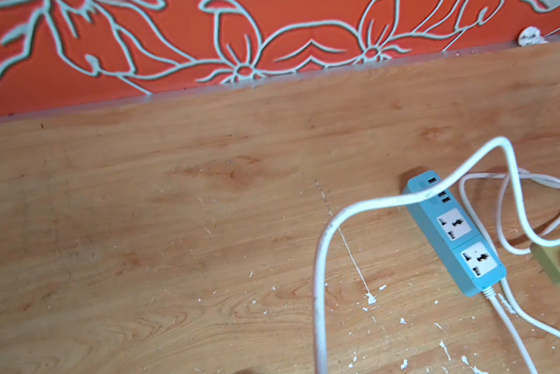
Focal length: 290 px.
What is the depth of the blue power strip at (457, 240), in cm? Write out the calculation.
True size: about 5.7 cm
Edge pixels: (437, 254), (476, 228)
Apparent size = sqrt((476 - 437)^2 + (254 - 228)^2) = 47 px
Distance from the camera = focal length * true size / apparent size = 290 * 5.7 / 47 = 35.2 cm
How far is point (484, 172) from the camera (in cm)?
45.2
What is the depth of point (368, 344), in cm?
34.1
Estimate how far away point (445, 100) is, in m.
0.508
